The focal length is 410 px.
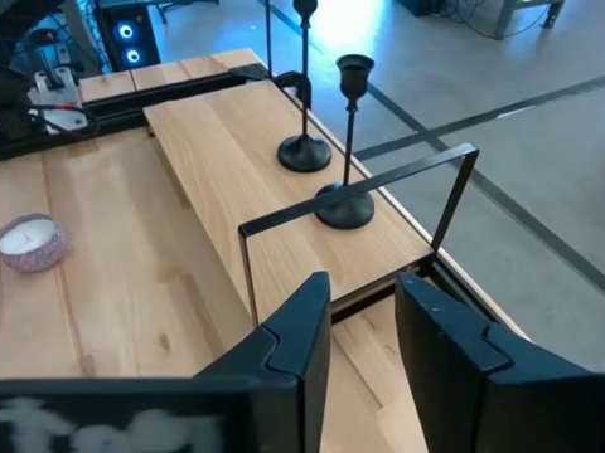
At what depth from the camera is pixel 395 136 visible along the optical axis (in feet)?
6.490

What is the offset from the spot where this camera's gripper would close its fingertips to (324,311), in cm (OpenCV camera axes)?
(-1.4, -0.1, -2.4)

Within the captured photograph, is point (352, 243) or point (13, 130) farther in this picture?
point (13, 130)

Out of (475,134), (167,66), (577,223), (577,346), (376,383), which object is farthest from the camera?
(475,134)

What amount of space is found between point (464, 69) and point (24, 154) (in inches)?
98.61

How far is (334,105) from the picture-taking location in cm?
217.5

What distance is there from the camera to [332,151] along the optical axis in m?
0.530

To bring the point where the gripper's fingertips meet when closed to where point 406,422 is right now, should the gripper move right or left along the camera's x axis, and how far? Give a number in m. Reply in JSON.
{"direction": "right", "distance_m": 0.071}

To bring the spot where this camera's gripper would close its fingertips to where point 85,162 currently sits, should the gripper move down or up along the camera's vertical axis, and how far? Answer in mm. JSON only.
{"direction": "up", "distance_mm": 105}

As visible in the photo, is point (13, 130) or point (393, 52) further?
point (393, 52)

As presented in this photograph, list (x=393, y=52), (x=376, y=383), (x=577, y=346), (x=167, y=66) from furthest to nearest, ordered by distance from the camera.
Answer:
1. (x=393, y=52)
2. (x=577, y=346)
3. (x=167, y=66)
4. (x=376, y=383)

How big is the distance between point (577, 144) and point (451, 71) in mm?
880

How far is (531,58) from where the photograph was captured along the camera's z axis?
8.485 ft

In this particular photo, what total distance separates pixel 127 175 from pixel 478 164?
166.8 centimetres

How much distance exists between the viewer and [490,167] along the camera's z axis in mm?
1812

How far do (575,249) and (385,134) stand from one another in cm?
98.4

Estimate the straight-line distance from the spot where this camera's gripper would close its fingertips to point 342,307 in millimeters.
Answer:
314

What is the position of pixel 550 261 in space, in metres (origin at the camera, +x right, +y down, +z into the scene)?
(0.926, 0.129, 1.450)

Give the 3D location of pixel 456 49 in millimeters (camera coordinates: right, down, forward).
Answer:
(1042, -1191, 2661)

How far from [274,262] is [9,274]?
11.11 inches

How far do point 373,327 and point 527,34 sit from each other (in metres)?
3.276

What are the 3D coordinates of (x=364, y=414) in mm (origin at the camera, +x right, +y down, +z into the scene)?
(55, 163, 348)

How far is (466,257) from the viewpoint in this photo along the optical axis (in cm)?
146.7

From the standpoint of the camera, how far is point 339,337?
397 mm

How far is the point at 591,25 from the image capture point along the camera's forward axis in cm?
296.5

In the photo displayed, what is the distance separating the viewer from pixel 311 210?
0.886ft

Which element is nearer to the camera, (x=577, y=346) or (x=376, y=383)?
(x=376, y=383)
